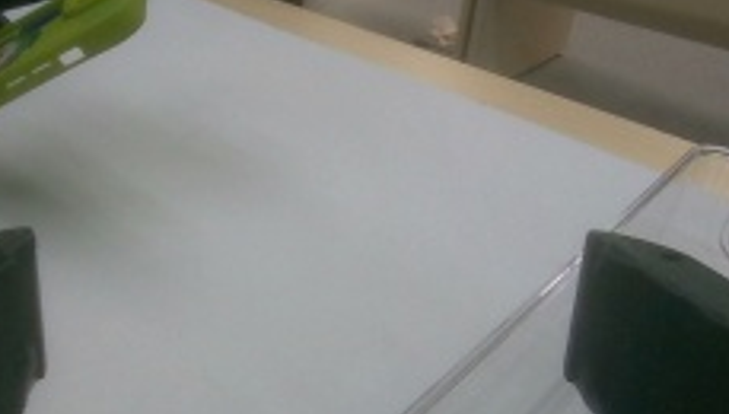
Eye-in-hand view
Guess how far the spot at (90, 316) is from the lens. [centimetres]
The camera is 28.6 cm from the spot at (90, 316).

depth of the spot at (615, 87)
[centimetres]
About 217.2 cm from the camera.

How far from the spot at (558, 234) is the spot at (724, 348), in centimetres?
I'd say 30.1 cm.

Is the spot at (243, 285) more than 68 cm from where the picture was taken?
no

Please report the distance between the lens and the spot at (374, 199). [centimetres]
That's 38.6 cm.

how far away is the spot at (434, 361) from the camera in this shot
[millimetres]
It's 290 mm away.

